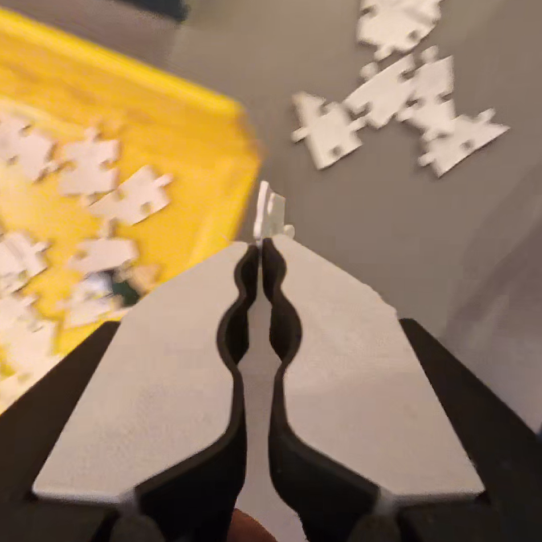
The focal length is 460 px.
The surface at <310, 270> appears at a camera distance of 0.11 meters.
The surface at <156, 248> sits 0.25 meters from the camera.
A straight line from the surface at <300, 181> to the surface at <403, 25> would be 0.10 meters long.
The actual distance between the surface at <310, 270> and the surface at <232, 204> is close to 0.10 meters.
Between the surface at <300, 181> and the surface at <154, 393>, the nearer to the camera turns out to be the surface at <154, 393>.
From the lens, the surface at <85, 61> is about 0.14 meters away.
